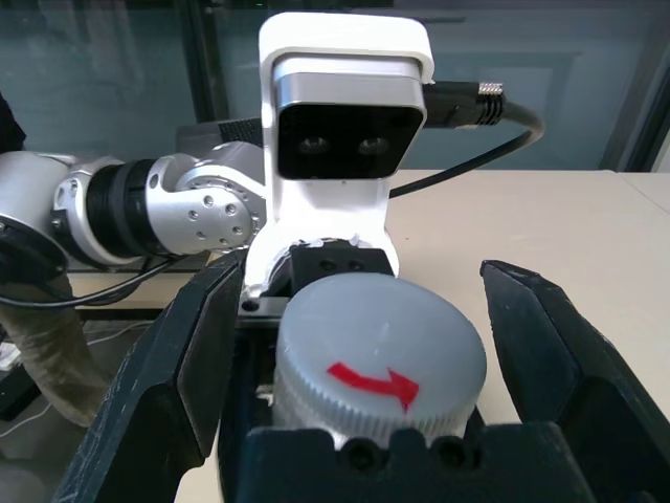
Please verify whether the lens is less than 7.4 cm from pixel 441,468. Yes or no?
yes

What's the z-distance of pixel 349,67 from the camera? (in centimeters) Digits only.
14.2

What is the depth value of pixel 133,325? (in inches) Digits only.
38.4

